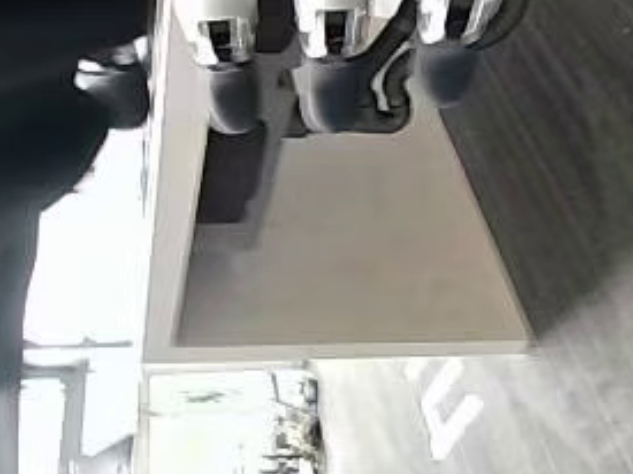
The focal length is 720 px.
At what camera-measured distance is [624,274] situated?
901mm

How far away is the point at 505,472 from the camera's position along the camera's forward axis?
1.22 m

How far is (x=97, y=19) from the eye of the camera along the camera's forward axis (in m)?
0.07

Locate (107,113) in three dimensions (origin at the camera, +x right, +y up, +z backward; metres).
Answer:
(-0.023, 0.013, -0.077)

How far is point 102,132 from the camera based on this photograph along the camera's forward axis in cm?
7.5

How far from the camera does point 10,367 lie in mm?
95

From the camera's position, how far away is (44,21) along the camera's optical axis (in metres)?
0.06

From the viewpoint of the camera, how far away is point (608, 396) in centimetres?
94.9

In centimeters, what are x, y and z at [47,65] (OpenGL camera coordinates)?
(-2.4, 1.5, -6.3)

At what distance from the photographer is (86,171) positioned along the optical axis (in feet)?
0.26

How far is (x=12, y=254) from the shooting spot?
7.1 centimetres

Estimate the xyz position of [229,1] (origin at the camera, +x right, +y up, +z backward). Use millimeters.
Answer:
(-19, 50, -150)
